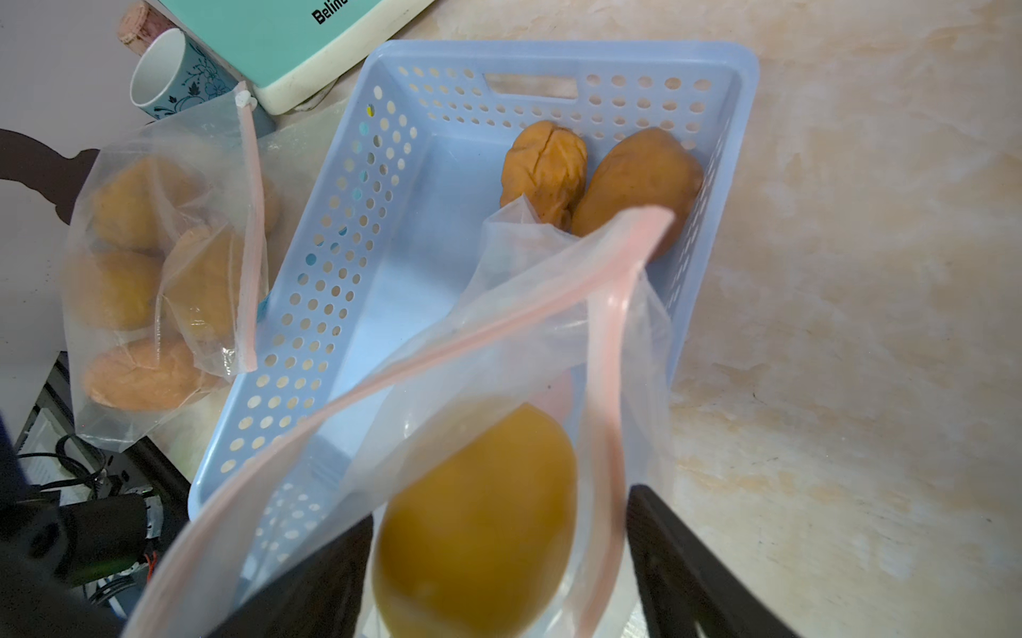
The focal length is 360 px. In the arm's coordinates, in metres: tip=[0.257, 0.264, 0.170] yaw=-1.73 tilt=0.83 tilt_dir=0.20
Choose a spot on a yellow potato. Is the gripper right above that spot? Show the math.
Yellow potato: at (475, 525)
Where the gripper would land: (500, 510)
Error right in the picture ≈ -0.006 m
Error up in the picture ≈ -0.003 m
Picture right, in the arm's axes = (cos(yaw), sin(yaw)) = (cos(-1.73), sin(-1.73)) = (-0.159, -0.987)
Picture up, in the arm's axes = (-sin(yaw), cos(yaw)) = (0.987, -0.159)
Move = error right × picture right + error up × picture up = -0.006 × (-0.159, -0.987) + (-0.003) × (0.987, -0.159) = (-0.002, 0.006) m
Goal = tip + move = (0.257, 0.264) + (-0.002, 0.006) = (0.255, 0.270) m
Distance to move = √((-0.002)² + 0.006²) = 0.006 m
Lined up (within 0.02 m)? 0.006 < 0.02, so yes
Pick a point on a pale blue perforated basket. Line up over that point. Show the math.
Pale blue perforated basket: at (552, 54)
Where the gripper would land: (500, 510)
Error right in the picture ≈ 0.008 m
Error up in the picture ≈ 0.217 m
Picture right, in the arm's axes = (cos(yaw), sin(yaw)) = (cos(-1.73), sin(-1.73)) = (-0.159, -0.987)
Picture up, in the arm's axes = (-sin(yaw), cos(yaw)) = (0.987, -0.159)
Move = error right × picture right + error up × picture up = 0.008 × (-0.159, -0.987) + 0.217 × (0.987, -0.159) = (0.213, -0.042) m
Goal = tip + move = (0.257, 0.264) + (0.213, -0.042) = (0.470, 0.222) m
Distance to move = √(0.213² + (-0.042)²) = 0.217 m
Lined up to begin with (within 0.02 m)? 0.217 ≥ 0.02, so no
